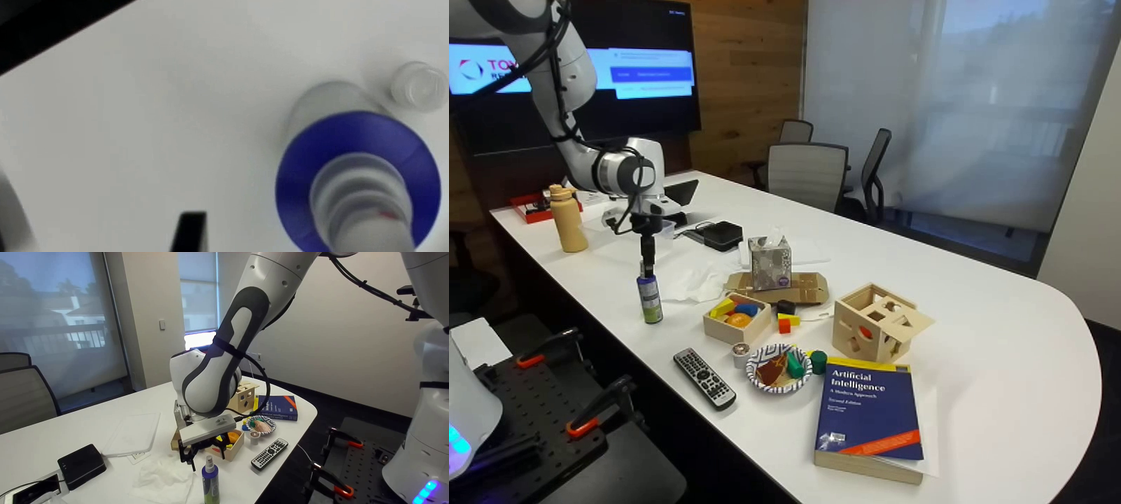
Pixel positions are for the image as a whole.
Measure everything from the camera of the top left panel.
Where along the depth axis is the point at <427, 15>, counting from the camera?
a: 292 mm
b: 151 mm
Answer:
a
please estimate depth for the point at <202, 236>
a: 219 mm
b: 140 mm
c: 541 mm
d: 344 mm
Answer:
b
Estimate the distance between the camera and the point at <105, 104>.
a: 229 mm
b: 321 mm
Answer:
b
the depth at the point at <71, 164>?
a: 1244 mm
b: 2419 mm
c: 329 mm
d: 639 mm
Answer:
c
